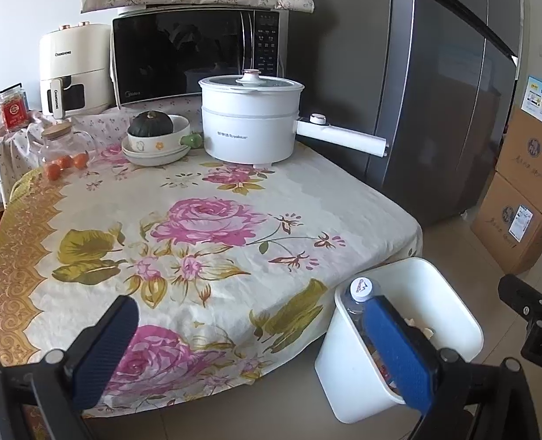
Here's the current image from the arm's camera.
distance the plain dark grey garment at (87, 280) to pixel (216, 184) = Not in the image.
the microwave depth from viewpoint = 591 millimetres.
pixel of the floral cloth = (192, 227)
sensor-to-white electric pot at (252, 119) distance = 504 millimetres.
